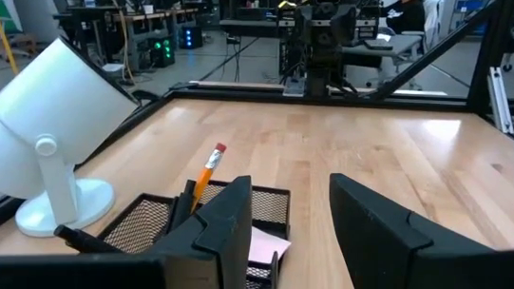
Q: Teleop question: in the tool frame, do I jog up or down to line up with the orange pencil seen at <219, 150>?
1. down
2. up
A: 1
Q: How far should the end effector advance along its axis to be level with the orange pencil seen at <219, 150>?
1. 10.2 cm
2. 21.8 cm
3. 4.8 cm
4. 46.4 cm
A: 1
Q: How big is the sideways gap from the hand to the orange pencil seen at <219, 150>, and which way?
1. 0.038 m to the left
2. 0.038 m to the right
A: 1
